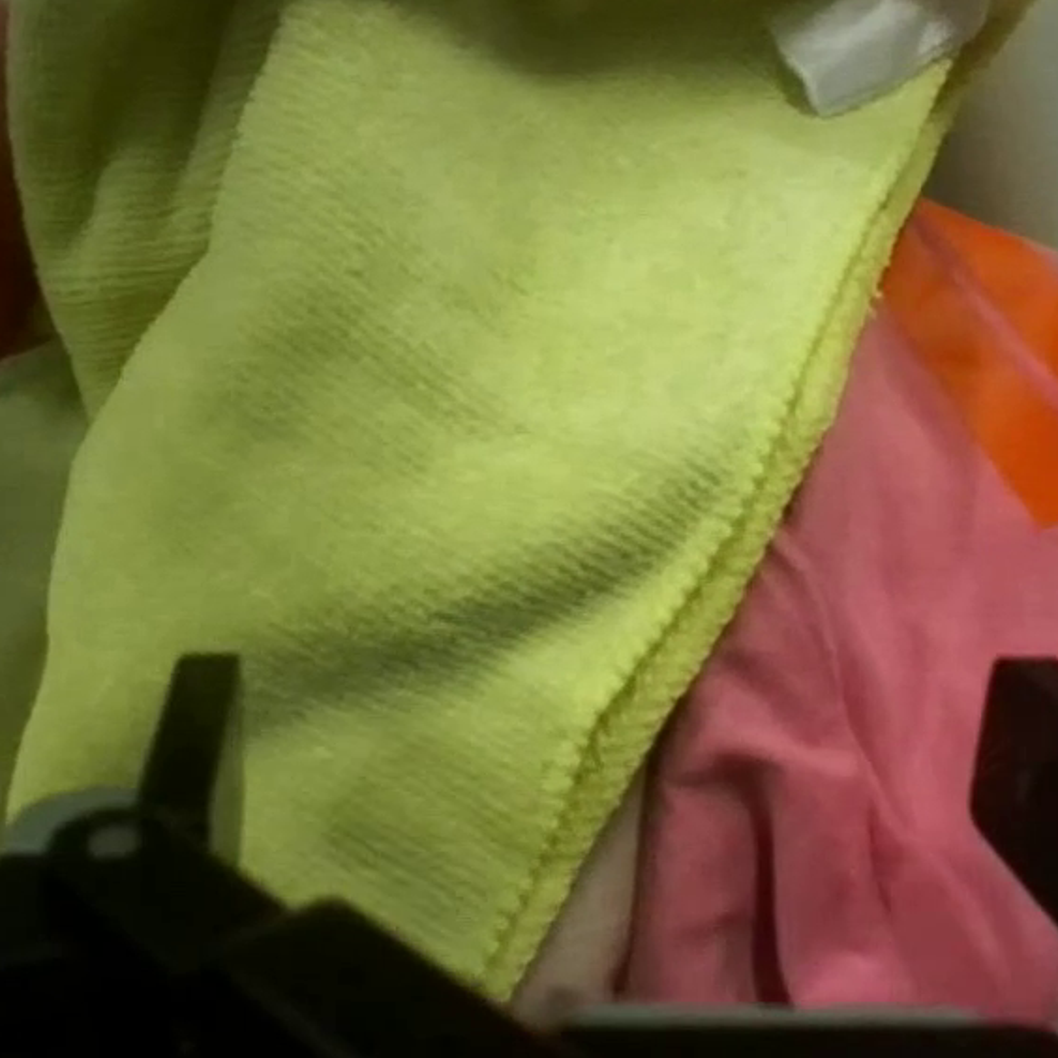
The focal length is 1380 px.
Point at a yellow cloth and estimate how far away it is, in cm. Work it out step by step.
Position in the image: (464, 237)
Edges: (11, 44), (815, 442)
Apparent size = √((815 − 11)² + (442 − 44)²) = 897 px
Real size ≈ 12.2 cm
Distance from the camera = focal length × real size / apparent size = 1380 × 12.2 / 897 = 18.8 cm
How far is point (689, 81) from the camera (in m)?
0.206
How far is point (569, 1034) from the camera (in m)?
0.096
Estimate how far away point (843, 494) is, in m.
0.190
